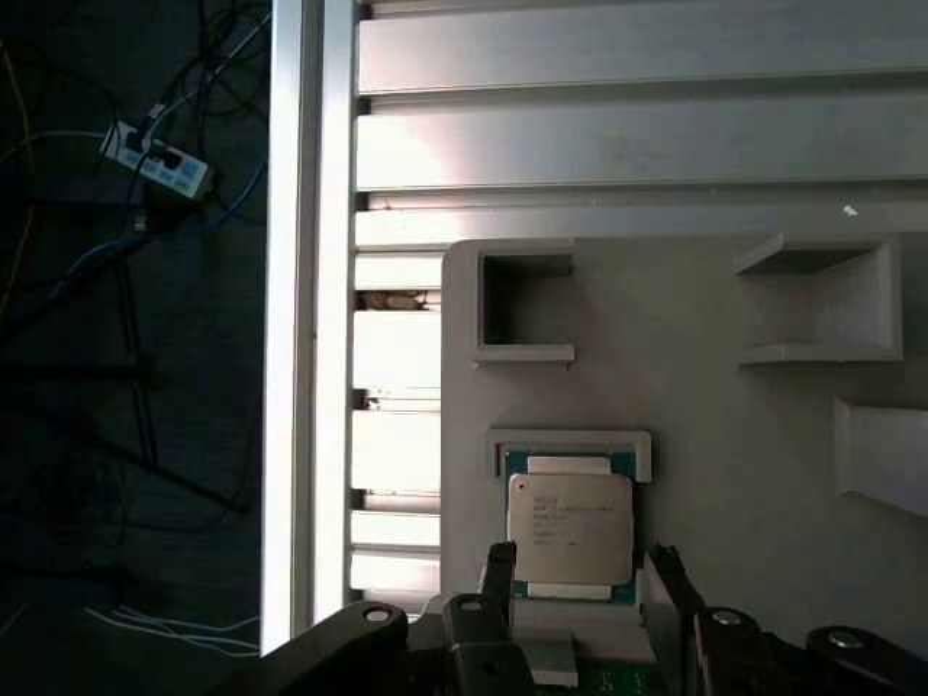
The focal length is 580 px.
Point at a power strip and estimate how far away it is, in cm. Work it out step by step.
Position in the image: (189, 177)
Edges: (106, 135), (209, 186)
Apparent size = √((209 − 106)² + (186 − 135)²) = 115 px
Actual size ≈ 23.1 cm
Distance = focal length × actual size / apparent size = 580 × 23.1 / 115 = 116.5 cm
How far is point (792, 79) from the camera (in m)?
0.21
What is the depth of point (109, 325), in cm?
112.4
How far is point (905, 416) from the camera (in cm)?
16.8
